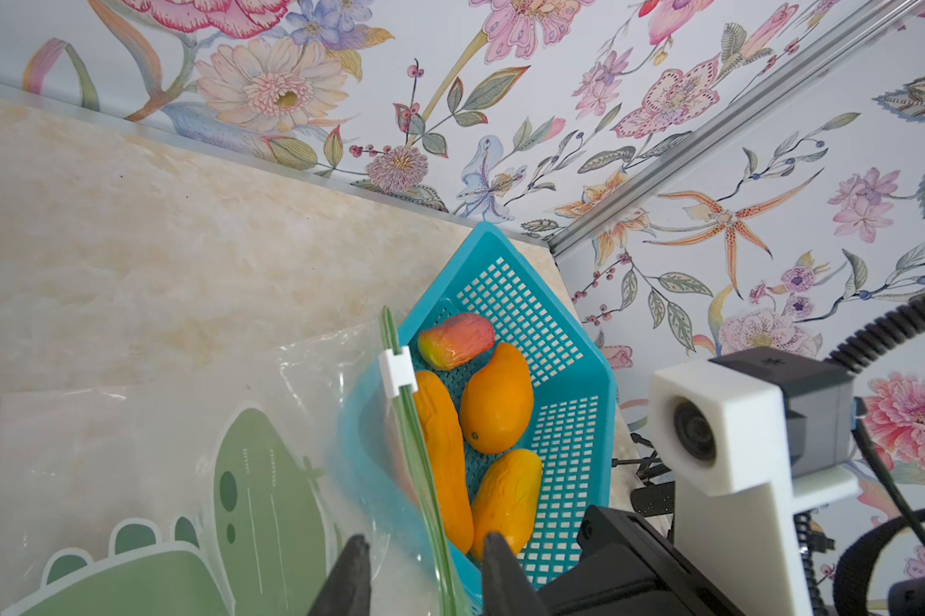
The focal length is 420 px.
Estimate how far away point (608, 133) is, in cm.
66.1
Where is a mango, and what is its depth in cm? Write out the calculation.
Location: (461, 336)
Opposite edges: (446, 320), (467, 361)
Span in the image = √((467 − 446)² + (361 − 320)²) = 46 px
Physical span ≈ 5.0 cm
Depth = focal length × physical span / span in the image = 420 × 5.0 / 46 = 45.7 cm
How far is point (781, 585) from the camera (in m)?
0.117
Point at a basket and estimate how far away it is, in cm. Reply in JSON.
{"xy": [490, 284], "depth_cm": 55.0}
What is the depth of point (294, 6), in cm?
35.9
